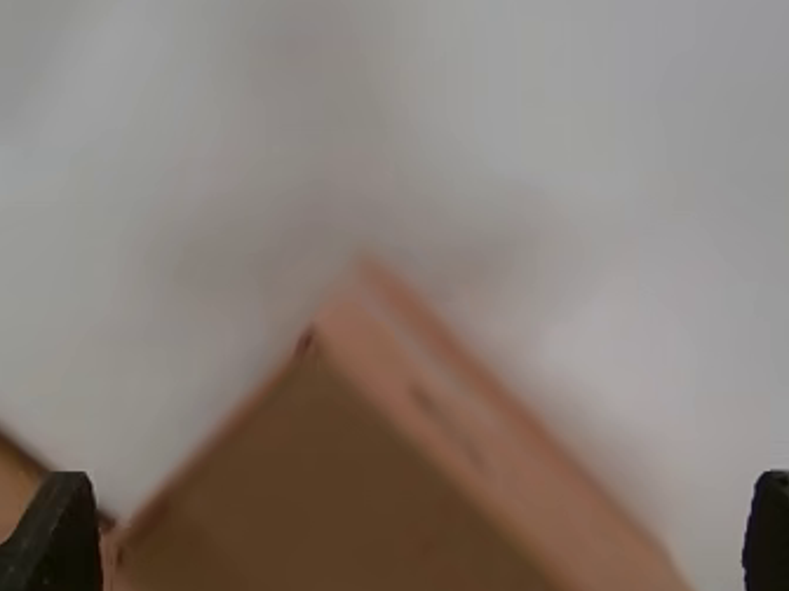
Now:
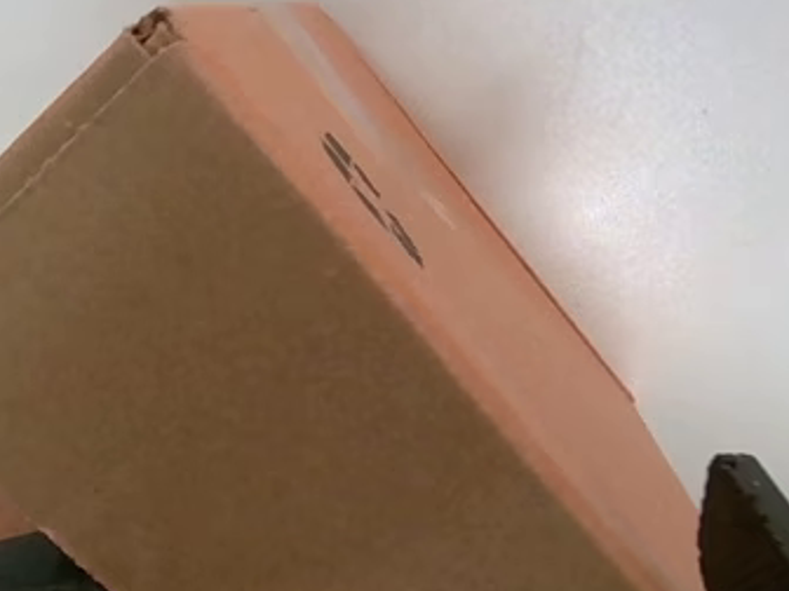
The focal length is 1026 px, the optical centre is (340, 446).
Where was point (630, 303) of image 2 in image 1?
[660, 471]
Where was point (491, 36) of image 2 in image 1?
[510, 259]
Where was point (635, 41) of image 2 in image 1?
[633, 251]
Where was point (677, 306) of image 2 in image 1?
[703, 469]
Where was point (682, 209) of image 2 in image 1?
[695, 386]
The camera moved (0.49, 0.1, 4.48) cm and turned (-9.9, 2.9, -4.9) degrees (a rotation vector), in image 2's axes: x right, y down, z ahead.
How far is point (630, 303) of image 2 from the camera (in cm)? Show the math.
In image 1: (660, 471)
Lens distortion: small
Corrected for the turn = (660, 471) rotated by (9.9, -2.9, 4.9) degrees = (611, 319)
Shift in x = 611 - 630 = -19 px
Pixels from centre = 611 - 340 = 271 px
Depth = (focal length × move right - pixels from centre × move ahead) / shift = (1026 × 0.49 - 271 × 4.48) / (-19) = (502.74 - 1214.08) / (-19) = -711.34 / (-19) = 37.4 cm
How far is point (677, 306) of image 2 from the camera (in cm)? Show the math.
In image 1: (703, 469)
Lens distortion: small
Corrected for the turn = (703, 469) rotated by (9.9, -2.9, 4.9) degrees = (653, 321)
Shift in x = 653 - 677 = -24 px
Pixels from centre = 653 - 340 = 313 px
Depth = (focal length × move right - pixels from centre × move ahead) / shift = (1026 × 0.49 - 313 × 4.48) / (-24) = (502.74 - 1402.24) / (-24) = -899.5 / (-24) = 37.5 cm
